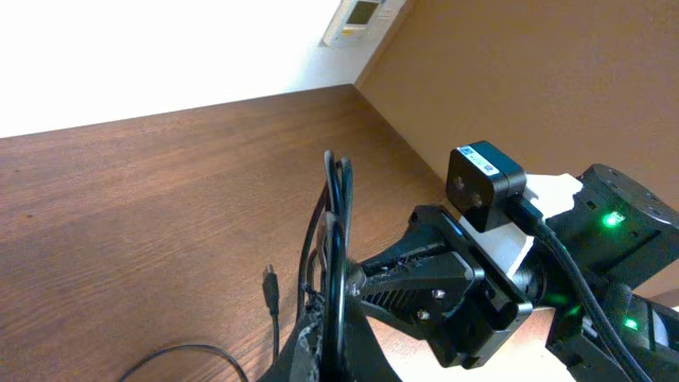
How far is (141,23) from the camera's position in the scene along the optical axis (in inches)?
17.54

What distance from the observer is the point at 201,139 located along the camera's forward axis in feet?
1.95

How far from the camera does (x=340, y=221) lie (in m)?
0.09

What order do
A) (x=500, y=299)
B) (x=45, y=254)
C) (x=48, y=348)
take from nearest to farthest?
(x=500, y=299), (x=48, y=348), (x=45, y=254)

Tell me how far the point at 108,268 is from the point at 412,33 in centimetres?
79.5

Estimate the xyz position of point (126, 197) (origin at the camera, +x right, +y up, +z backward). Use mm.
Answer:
(-293, -8, -470)

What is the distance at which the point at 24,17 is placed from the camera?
359mm

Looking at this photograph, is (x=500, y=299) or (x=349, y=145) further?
(x=349, y=145)

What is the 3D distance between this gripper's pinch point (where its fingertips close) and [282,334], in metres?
0.41

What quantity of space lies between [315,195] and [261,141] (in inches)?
5.88

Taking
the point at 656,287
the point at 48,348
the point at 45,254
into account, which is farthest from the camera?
the point at 656,287

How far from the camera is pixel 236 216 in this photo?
0.54 meters

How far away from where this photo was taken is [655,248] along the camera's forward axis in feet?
0.68

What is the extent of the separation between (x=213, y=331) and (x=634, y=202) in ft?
1.42

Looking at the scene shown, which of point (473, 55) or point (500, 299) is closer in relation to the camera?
point (500, 299)

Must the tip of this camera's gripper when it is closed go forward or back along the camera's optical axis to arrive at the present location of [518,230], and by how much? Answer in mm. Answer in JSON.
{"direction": "forward", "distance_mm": 107}

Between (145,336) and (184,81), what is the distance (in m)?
0.39

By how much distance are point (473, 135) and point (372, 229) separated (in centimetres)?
36.8

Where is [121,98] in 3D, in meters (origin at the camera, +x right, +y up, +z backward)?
(-0.328, 0.140, -0.512)

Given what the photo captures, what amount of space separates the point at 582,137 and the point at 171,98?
789 millimetres

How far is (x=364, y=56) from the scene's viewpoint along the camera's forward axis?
911 millimetres

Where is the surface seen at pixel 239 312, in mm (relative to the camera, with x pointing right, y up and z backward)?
(-133, -159, -452)

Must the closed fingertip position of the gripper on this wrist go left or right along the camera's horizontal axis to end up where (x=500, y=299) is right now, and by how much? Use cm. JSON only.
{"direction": "right", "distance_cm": 9.4}

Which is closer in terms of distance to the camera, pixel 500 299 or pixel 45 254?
pixel 500 299

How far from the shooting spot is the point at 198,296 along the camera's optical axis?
43.9cm

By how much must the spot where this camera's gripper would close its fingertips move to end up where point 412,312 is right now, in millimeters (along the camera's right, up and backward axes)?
(47, -44, -126)

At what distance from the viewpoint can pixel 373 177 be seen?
0.77m
